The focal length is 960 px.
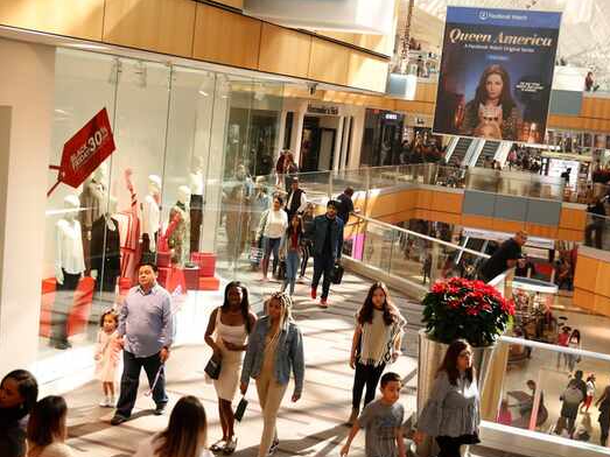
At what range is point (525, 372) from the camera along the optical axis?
10248 mm

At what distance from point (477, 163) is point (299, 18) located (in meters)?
49.1

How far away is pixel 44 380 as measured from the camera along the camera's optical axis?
1052 centimetres

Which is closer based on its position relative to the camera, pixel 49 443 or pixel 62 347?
pixel 49 443

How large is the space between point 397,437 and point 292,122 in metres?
35.1

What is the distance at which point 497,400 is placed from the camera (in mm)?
10275

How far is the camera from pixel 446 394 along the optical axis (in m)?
8.14

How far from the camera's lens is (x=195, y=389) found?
11249mm

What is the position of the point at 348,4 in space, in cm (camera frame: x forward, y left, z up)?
(1069, -47, 246)

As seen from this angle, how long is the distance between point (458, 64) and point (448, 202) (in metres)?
21.0

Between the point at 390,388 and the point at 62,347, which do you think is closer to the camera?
the point at 390,388

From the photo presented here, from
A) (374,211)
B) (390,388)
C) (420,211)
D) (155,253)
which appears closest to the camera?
(390,388)

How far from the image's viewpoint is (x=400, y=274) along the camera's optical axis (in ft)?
67.2

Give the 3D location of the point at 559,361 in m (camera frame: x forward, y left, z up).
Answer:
(10.30, -2.70, -1.42)

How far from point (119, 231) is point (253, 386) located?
2575mm

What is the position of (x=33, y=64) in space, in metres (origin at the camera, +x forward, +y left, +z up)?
(9.35, 2.63, 1.59)

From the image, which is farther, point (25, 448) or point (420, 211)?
point (420, 211)

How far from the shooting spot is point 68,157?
10.2 meters

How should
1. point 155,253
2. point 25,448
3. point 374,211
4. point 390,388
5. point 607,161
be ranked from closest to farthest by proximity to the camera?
point 25,448
point 390,388
point 155,253
point 374,211
point 607,161

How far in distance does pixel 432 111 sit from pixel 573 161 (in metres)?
21.8

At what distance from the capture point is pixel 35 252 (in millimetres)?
9891

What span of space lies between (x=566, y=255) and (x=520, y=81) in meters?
23.2

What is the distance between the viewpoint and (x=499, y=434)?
10.0m
